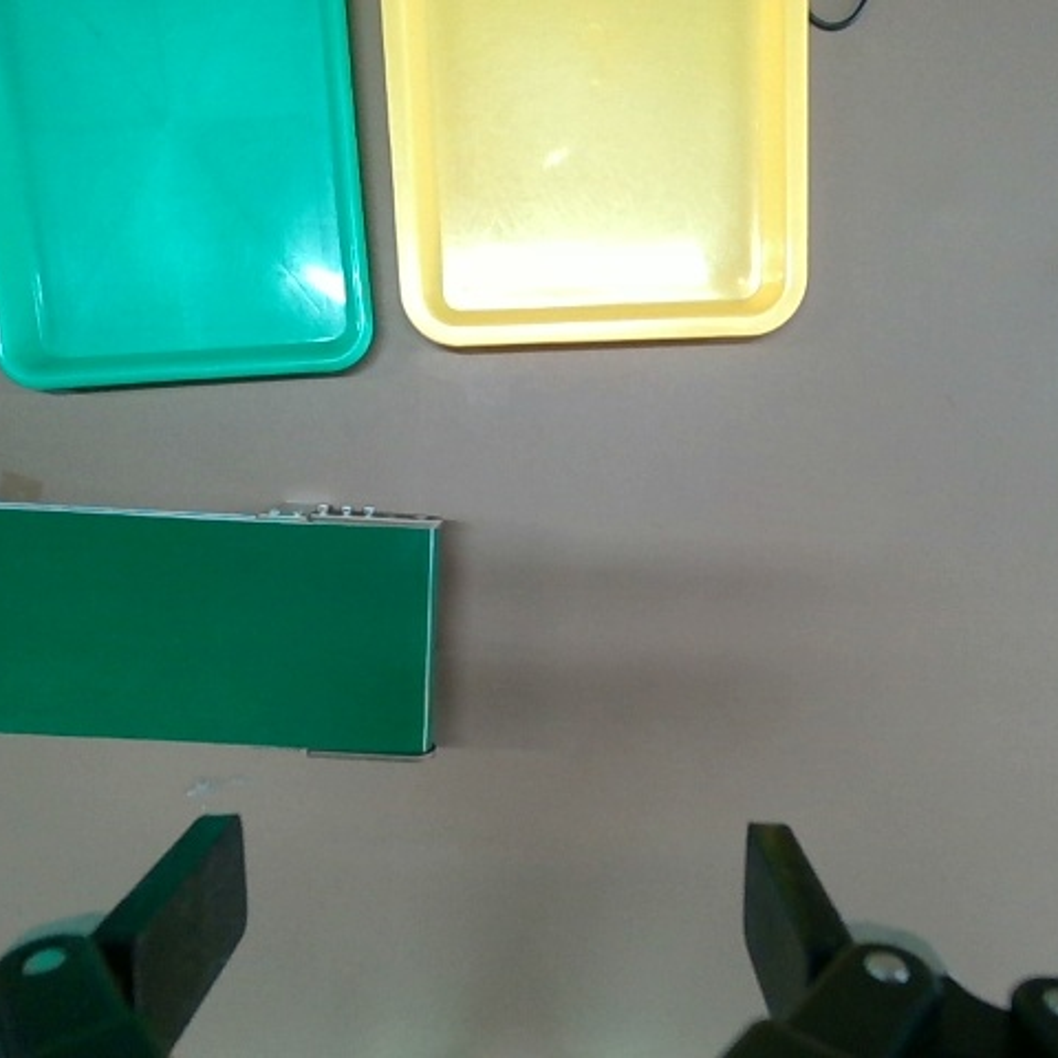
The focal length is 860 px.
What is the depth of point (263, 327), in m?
0.579
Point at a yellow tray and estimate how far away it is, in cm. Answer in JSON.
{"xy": [600, 155], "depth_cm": 56.4}
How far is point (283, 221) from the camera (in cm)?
56.9
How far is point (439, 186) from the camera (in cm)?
56.6
